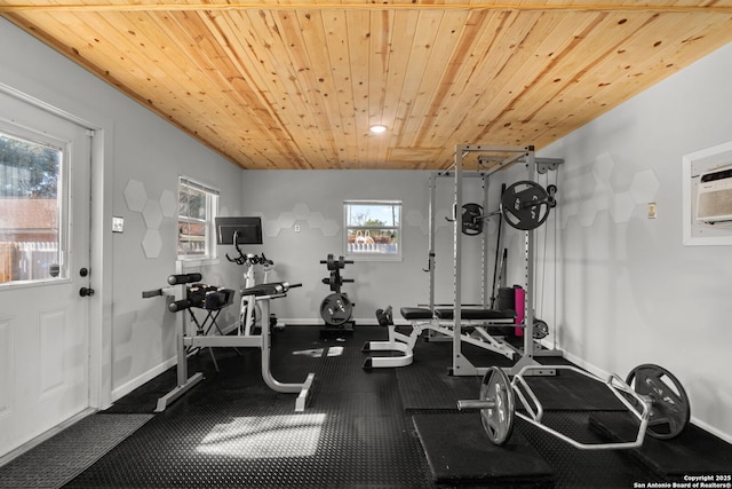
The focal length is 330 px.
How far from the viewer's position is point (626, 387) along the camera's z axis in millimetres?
1930

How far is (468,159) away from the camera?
462 centimetres

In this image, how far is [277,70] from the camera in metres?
2.29

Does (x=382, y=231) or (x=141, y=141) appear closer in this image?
(x=141, y=141)

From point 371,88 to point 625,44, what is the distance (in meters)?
1.61

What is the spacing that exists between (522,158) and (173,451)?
360 cm

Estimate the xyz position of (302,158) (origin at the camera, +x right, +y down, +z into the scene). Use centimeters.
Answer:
(-88, -119, 463)

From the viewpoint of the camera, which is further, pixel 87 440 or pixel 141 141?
pixel 141 141

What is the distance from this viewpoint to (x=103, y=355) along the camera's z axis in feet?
8.14

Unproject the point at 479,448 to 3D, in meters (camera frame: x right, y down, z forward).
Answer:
(0.66, 1.18, 1.92)

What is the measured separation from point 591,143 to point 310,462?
11.8ft

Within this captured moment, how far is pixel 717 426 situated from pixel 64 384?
168 inches

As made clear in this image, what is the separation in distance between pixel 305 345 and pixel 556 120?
3.70m

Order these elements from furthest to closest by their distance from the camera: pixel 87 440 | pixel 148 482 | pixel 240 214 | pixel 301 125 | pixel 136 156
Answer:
pixel 240 214 > pixel 301 125 > pixel 136 156 > pixel 87 440 > pixel 148 482

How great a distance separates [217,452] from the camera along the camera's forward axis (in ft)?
6.55

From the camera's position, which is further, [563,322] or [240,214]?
[240,214]

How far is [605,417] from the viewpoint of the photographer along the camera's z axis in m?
2.22

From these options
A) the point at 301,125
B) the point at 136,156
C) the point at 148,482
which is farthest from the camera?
the point at 301,125

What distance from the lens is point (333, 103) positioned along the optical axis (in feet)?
9.31

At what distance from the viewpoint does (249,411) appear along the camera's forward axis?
2494mm

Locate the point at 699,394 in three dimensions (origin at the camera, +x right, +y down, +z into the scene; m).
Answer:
(2.19, 0.98, 2.18)

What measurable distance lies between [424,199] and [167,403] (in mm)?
4109

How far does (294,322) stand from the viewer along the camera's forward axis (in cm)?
520
